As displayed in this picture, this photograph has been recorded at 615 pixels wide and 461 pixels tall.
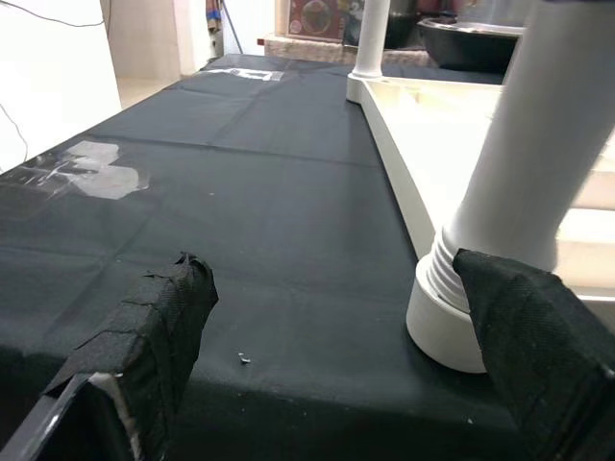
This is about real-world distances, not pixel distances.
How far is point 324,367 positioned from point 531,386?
0.126 m

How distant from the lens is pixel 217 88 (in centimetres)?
63.3

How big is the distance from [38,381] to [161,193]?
177mm

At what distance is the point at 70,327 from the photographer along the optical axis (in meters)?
0.202

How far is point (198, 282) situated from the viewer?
0.301ft

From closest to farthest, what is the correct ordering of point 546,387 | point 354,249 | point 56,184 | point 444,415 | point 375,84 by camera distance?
point 546,387 < point 444,415 < point 354,249 < point 56,184 < point 375,84

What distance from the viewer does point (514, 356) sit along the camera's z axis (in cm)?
7.9

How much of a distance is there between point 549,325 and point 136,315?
2.94 inches

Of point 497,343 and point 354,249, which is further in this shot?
point 354,249

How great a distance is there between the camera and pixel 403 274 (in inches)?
10.06

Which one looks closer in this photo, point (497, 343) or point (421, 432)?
point (497, 343)

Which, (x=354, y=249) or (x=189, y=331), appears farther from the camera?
(x=354, y=249)

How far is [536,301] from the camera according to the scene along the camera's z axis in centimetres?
7.4

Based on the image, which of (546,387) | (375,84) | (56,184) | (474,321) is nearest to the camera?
(546,387)

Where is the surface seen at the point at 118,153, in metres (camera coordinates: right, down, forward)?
(-0.193, -0.080, 0.393)

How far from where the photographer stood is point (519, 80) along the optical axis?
13.6 centimetres

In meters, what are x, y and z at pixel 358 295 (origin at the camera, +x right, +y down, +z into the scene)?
(0.030, 0.038, 0.235)

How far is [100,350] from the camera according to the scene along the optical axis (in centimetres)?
6.3

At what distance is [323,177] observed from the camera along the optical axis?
1.238ft

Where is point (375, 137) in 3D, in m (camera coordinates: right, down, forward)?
(0.078, -0.113, 0.464)

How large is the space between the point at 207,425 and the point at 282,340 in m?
0.052

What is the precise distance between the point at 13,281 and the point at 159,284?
20.5 cm

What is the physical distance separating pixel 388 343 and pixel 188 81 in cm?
61.5
